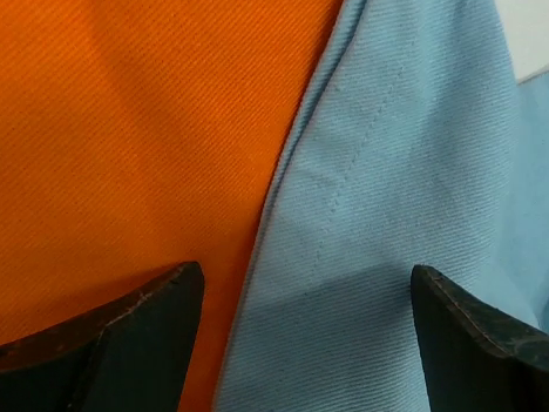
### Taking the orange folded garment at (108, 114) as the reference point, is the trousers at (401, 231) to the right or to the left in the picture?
Right.

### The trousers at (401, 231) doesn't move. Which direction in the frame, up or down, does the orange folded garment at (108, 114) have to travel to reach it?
Down.

